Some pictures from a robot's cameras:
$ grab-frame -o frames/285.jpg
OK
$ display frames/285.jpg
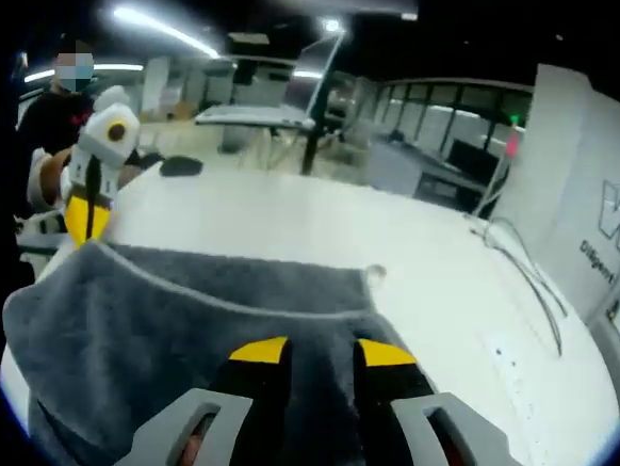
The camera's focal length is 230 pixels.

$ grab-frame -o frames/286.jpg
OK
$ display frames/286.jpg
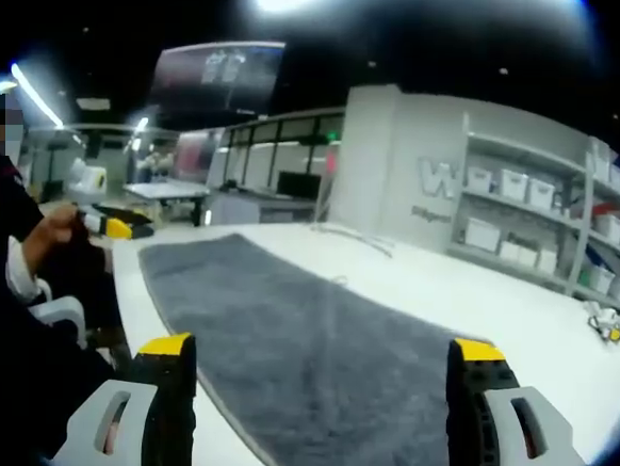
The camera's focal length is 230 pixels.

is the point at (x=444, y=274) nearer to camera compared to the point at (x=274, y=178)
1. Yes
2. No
1. Yes
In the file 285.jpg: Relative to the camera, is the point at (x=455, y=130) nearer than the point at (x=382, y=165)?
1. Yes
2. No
2. No
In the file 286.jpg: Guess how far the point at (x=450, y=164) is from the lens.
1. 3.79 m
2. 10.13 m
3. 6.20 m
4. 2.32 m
4. 2.32 m
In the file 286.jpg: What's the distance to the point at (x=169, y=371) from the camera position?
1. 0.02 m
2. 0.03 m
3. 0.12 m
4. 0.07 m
4. 0.07 m
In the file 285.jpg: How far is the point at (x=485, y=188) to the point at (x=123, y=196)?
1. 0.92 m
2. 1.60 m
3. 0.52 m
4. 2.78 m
4. 2.78 m
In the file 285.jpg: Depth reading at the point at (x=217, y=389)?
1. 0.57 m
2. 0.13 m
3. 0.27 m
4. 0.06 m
4. 0.06 m
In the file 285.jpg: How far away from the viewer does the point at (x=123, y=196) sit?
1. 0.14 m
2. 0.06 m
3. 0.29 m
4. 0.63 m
3. 0.29 m
